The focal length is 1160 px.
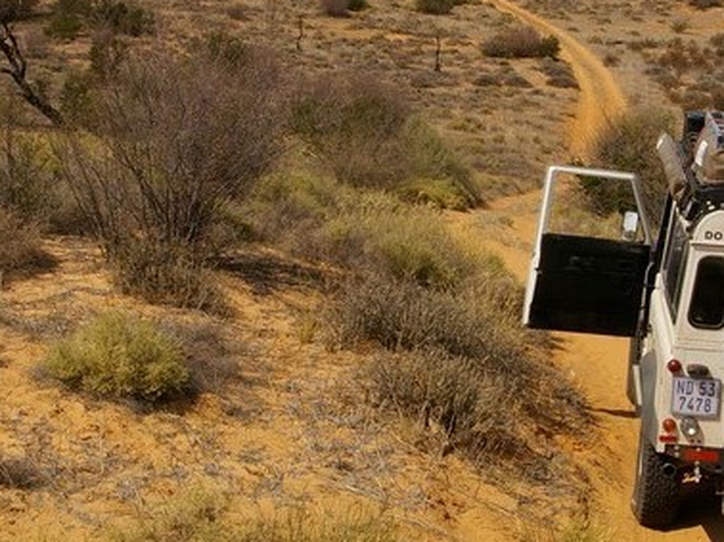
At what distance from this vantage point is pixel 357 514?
6317mm

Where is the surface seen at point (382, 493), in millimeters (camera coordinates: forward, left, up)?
(6841, -117, -1281)

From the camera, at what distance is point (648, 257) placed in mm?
7584

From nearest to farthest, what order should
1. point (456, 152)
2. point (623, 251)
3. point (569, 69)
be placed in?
point (623, 251)
point (456, 152)
point (569, 69)

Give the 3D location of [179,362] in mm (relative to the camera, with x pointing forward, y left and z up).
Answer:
(7428, 1161, -577)

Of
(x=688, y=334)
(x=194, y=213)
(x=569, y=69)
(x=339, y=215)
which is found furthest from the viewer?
(x=569, y=69)

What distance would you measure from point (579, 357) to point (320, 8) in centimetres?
2584

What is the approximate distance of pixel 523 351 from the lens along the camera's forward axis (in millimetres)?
9412

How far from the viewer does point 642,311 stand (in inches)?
306

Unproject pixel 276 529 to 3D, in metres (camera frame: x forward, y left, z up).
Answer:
(5.93, 0.43, -1.29)

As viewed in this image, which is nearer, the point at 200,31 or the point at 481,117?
the point at 481,117

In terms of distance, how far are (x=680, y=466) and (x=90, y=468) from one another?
10.9 feet

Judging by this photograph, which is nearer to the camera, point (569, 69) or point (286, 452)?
point (286, 452)

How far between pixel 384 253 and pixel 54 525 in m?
5.34

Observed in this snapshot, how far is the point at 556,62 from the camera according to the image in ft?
94.8

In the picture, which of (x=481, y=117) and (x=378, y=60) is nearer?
(x=481, y=117)

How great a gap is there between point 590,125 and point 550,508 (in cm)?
1651

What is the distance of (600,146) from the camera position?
60.4 feet

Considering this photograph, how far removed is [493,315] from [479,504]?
282 cm

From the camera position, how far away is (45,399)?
7.12 meters

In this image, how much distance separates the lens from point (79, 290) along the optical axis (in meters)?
8.91

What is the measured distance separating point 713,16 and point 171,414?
31.6 m

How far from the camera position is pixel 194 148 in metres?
9.24
